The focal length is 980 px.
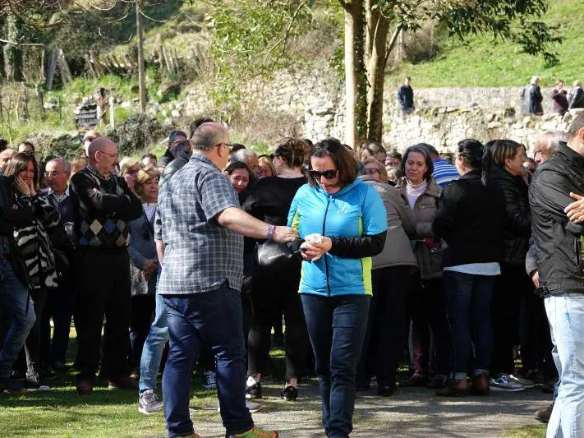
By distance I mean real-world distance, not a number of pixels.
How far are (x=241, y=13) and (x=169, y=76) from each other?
2798cm

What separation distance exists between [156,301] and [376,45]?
8836mm

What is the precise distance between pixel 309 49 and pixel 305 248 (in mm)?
33390

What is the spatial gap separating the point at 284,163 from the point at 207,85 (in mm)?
13688

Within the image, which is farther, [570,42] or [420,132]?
[570,42]

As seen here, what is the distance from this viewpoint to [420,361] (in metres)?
8.81

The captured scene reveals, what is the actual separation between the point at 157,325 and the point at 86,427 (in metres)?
0.94

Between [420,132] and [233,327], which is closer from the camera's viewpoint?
[233,327]

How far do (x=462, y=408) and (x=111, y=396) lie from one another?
296 cm

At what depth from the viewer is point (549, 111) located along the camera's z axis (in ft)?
116

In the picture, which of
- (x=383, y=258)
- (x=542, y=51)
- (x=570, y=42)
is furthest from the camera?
(x=570, y=42)

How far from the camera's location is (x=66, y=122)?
4112 centimetres

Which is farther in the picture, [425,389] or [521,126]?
[521,126]

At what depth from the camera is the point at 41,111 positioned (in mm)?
41036

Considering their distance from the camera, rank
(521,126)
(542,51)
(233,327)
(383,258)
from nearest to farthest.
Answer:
(233,327) → (383,258) → (542,51) → (521,126)

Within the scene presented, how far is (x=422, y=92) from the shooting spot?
41247 millimetres

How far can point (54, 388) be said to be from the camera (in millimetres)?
8834

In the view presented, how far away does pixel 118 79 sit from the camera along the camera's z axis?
45990 millimetres

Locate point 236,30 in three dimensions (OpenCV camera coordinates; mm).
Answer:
(-937, -3156, 16366)

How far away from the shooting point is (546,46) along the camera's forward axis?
53.7 ft

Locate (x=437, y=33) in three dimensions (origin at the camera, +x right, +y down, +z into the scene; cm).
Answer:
(716, -914, 4799)

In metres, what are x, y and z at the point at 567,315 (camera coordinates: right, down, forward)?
(1.53, 0.54, 5.42)

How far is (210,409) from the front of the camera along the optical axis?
7657mm
